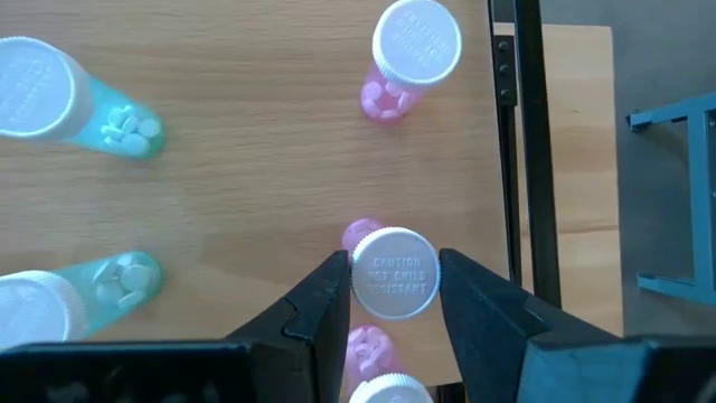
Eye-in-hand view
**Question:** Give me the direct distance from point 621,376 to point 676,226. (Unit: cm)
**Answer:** Estimated: 172 cm.

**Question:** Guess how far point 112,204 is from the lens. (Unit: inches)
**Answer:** Around 6 in.

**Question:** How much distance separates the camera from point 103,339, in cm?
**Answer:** 15 cm.

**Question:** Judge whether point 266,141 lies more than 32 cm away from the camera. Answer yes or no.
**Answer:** no

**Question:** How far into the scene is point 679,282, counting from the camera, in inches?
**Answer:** That's 47 in.

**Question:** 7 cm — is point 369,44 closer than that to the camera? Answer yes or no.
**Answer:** no

